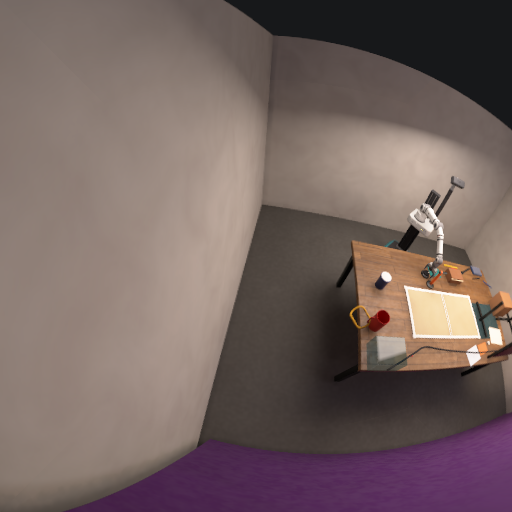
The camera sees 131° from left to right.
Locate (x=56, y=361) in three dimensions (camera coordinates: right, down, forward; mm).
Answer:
(-391, 207, 282)

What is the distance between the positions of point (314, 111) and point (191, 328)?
2.747 metres

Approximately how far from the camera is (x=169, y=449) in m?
0.866

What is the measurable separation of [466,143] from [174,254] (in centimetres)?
387.9

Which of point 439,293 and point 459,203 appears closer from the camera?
point 439,293

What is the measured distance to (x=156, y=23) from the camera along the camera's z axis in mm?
308

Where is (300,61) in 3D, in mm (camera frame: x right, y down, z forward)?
(518, -2264, 1890)

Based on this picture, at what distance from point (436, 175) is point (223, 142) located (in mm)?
3281

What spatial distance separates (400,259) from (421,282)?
0.336 meters

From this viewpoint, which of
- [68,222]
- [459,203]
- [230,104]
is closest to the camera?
[68,222]

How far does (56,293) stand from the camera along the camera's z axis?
294 mm

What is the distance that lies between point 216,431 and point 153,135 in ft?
7.324

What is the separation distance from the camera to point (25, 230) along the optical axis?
8.43 inches

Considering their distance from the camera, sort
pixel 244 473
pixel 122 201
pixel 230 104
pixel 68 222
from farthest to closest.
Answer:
pixel 230 104 > pixel 244 473 > pixel 122 201 > pixel 68 222

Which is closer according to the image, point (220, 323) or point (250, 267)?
point (220, 323)

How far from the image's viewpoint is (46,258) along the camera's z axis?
0.266 m

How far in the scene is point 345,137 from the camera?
2.526m

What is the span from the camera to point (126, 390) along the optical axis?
0.532 metres

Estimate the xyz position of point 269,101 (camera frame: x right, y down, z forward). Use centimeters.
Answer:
(17.0, -194.7, 236.8)

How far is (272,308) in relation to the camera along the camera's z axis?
248.0 cm

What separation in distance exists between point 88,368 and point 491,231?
17.384ft

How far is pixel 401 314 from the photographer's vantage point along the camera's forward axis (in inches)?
63.61

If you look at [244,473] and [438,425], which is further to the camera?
[438,425]
